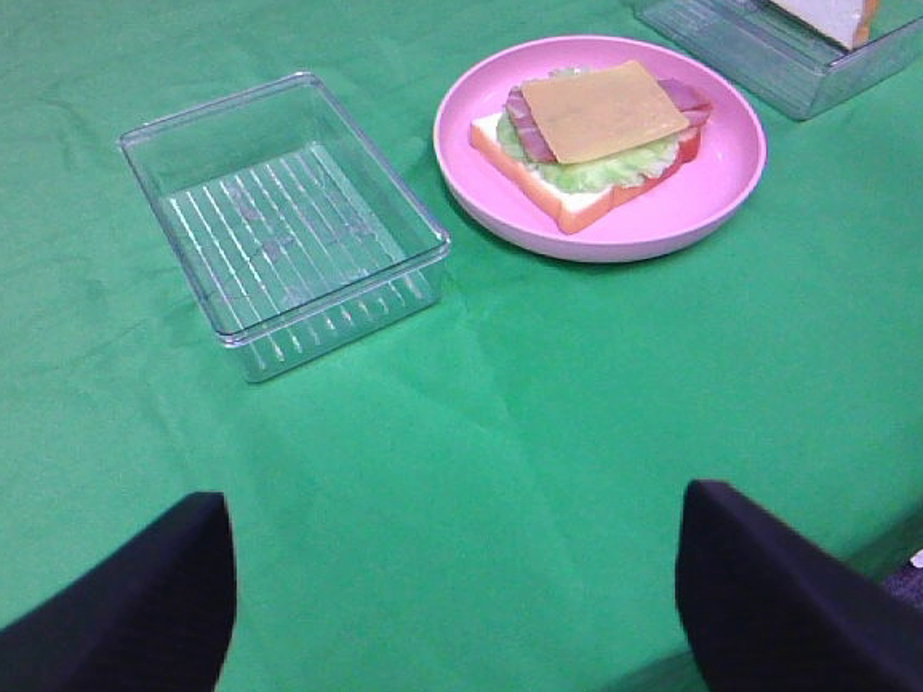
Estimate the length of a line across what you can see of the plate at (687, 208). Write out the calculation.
Actual size ≈ 20.6 cm
Edges: (435, 148), (765, 148)
Size in the image = 765 - 435 = 330 px
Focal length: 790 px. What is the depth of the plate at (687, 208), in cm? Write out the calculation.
Depth = focal length · actual size / size in the image = 790 · 20.6 / 330 = 49.3 cm
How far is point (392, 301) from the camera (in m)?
0.44
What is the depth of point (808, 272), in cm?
47.2
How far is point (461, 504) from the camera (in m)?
0.38
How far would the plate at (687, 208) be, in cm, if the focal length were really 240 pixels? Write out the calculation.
Depth = focal length · actual size / size in the image = 240 · 20.6 / 330 = 15.0 cm
